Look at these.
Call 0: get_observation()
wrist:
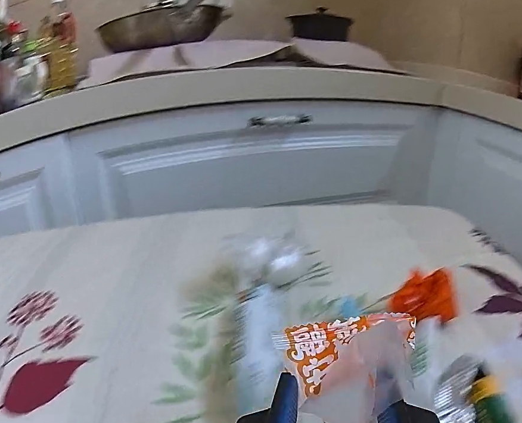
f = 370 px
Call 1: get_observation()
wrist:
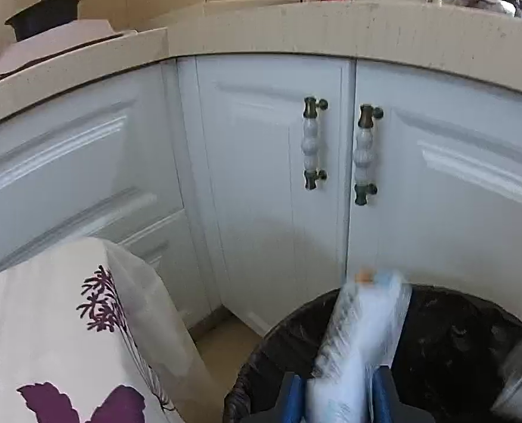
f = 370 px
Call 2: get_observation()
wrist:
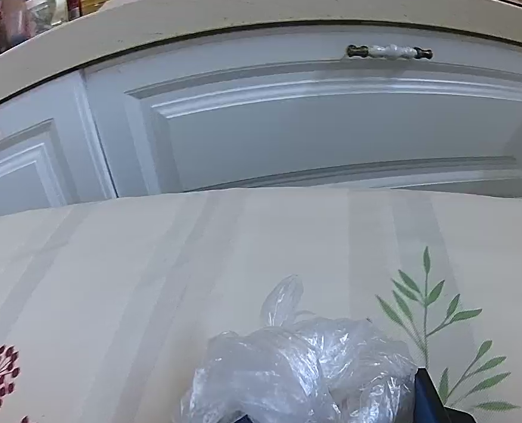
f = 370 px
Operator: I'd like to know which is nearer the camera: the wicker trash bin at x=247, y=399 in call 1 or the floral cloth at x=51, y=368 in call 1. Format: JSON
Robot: {"answer": "floral cloth"}
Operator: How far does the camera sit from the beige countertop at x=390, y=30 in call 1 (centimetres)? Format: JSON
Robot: {"answer_cm": 29.1}
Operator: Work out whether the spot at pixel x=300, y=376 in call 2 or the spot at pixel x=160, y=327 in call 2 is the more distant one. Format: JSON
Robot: {"answer": "spot at pixel x=160, y=327 in call 2"}
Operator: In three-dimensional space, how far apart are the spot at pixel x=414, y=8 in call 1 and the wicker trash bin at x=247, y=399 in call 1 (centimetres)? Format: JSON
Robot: {"answer_cm": 33.9}
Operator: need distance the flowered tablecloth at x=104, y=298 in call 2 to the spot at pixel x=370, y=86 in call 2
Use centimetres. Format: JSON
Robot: {"answer_cm": 42.2}
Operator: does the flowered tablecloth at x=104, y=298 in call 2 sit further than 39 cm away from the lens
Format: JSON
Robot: {"answer": false}
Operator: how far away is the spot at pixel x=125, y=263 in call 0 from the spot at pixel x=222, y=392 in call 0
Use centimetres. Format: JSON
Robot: {"answer_cm": 20.7}
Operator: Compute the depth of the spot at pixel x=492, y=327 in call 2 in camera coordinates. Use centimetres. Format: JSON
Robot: {"answer_cm": 15.2}
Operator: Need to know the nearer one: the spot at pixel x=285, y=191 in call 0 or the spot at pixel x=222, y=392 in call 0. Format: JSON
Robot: {"answer": "spot at pixel x=222, y=392 in call 0"}
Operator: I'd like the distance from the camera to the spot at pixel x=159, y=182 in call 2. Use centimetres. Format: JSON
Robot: {"answer_cm": 51.7}
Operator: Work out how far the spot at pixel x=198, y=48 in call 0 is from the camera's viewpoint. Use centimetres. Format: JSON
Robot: {"answer_cm": 71.6}
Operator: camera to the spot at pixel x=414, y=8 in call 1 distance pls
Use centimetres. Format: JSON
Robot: {"answer_cm": 26.2}
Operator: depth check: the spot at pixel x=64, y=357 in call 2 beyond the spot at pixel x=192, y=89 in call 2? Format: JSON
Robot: {"answer": false}
